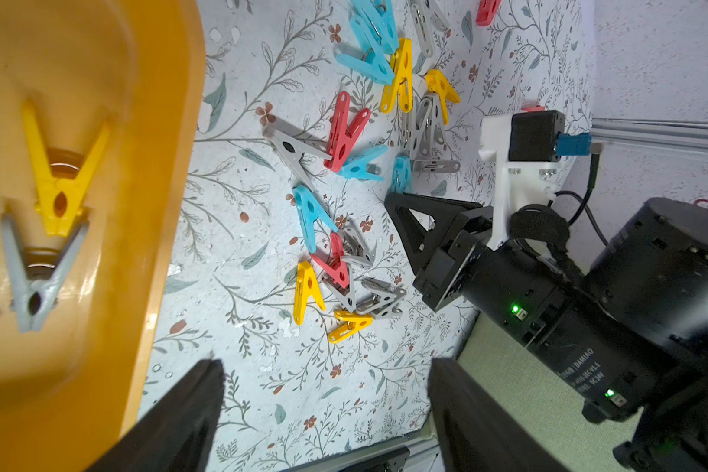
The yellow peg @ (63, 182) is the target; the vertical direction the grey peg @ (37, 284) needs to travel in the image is up.
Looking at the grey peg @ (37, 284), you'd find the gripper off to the right in this shot.
